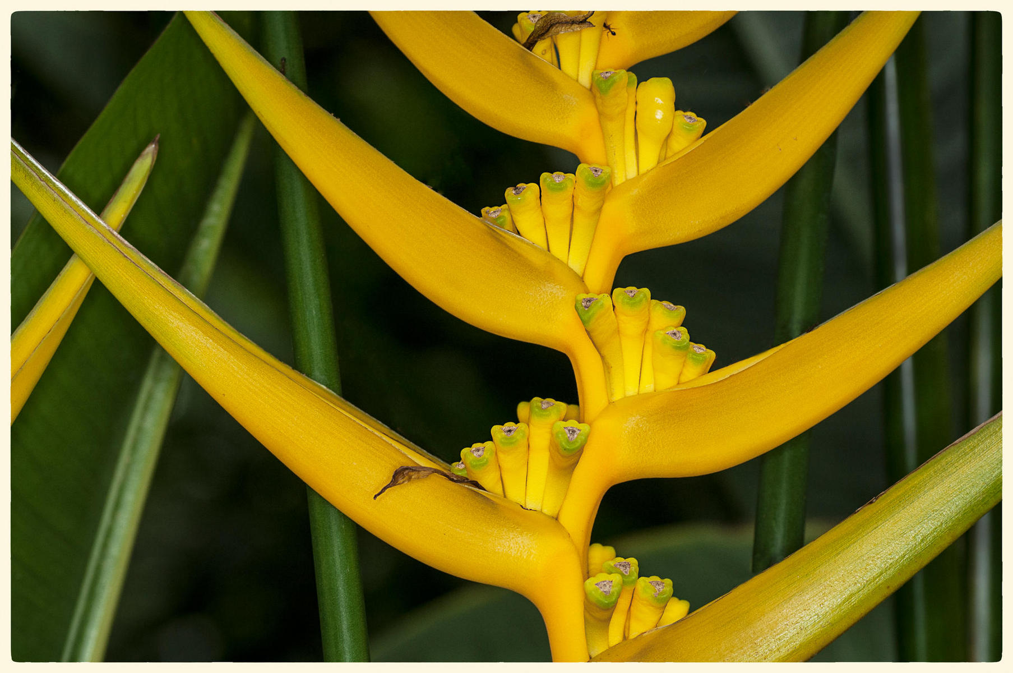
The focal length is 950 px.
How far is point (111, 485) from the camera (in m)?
0.234
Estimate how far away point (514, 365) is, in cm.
30.2
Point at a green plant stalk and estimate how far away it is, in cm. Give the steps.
Location: (314, 366)
Endpoints: (278, 11), (345, 660)
Span in pixels = √((345 - 278)² + (660 - 11)²) = 652 px
True span ≈ 15.2 cm
Distance = focal length · true span / span in pixels = 950 · 15.2 / 652 = 22.1 cm
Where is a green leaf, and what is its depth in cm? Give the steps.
Location: (102, 331)
Endpoints: (16, 655), (183, 21)
Span in pixels = √((183 - 16)² + (655 - 21)²) = 656 px
True span ≈ 15.8 cm
Distance = focal length · true span / span in pixels = 950 · 15.8 / 656 = 22.9 cm
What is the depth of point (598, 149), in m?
0.223
